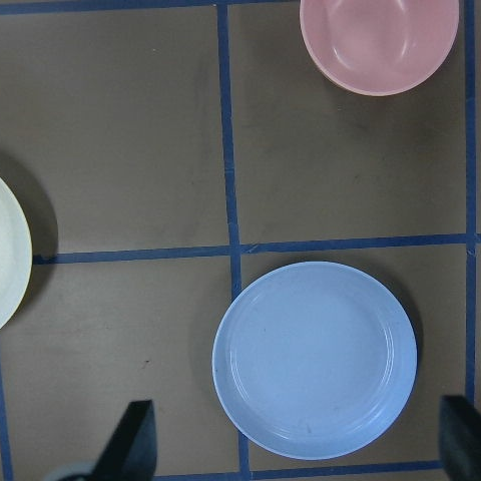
- To drag the pink plate @ (x=376, y=47) toward the middle of the image, which side of it do you hold, left or right?
= left
- Tapping the pink plate @ (x=376, y=47) on its left edge sends it which way, toward the centre or away from the centre of the image?
= away from the centre
